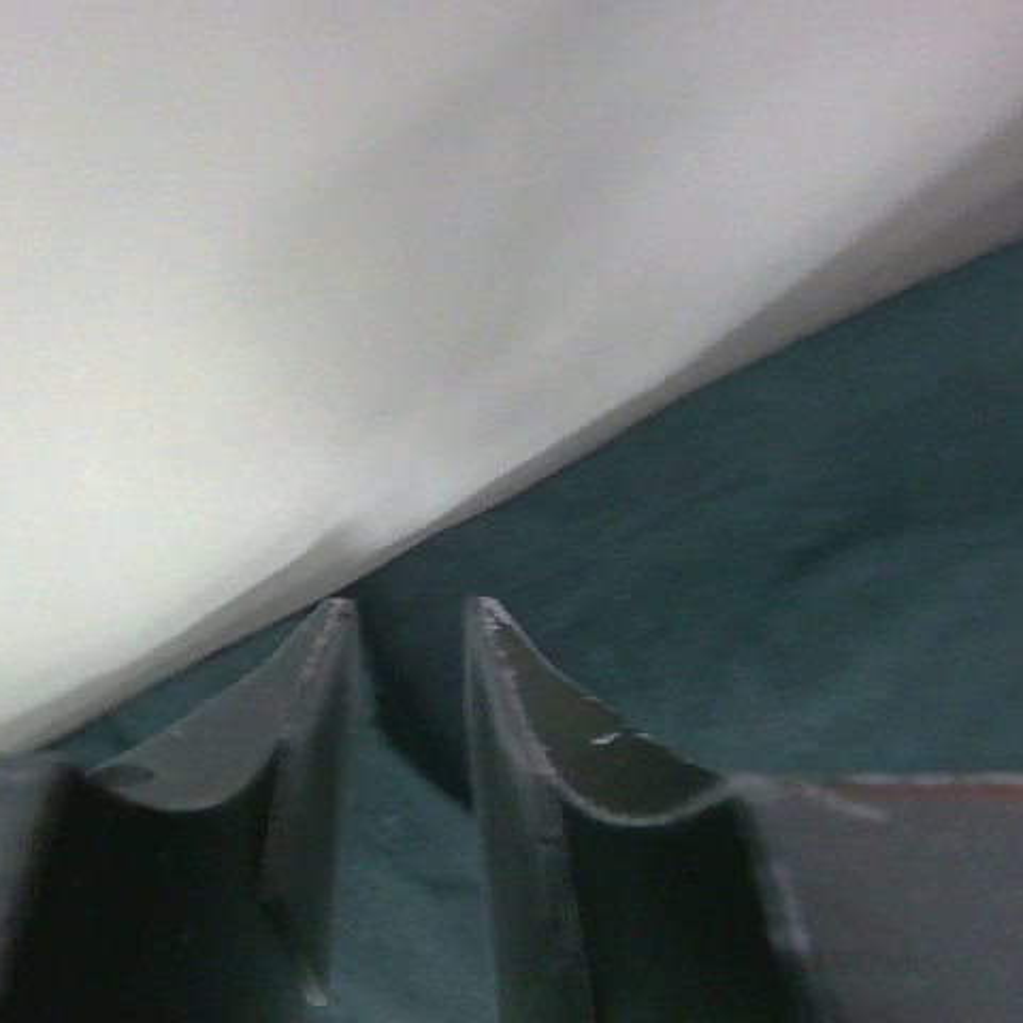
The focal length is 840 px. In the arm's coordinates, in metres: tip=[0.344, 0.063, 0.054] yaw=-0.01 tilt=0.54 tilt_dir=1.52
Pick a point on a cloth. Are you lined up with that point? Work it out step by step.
Cloth: at (810, 574)
Spot straight below the gripper: (406, 542)
Gap right in the picture ≈ 0.089 m
Gap up in the picture ≈ -0.007 m
Picture right, in the arm's axes = (cos(yaw), sin(yaw)) = (cos(-0.01), sin(-0.01)) = (1.000, -0.010)
Picture up, in the arm's axes = (-sin(yaw), cos(yaw)) = (0.010, 1.000)
Move = gap right × picture right + gap up × picture up = 0.089 × (1.000, -0.010) + (-0.007) × (0.010, 1.000) = (0.089, -0.008) m
New position = tip + move = (0.344, 0.063) + (0.089, -0.008) = (0.433, 0.055) m
Distance to move = √(0.089² + (-0.008)²) = 0.089 m
Lined up (within 0.02 m)? 0.089 ≥ 0.02, so no
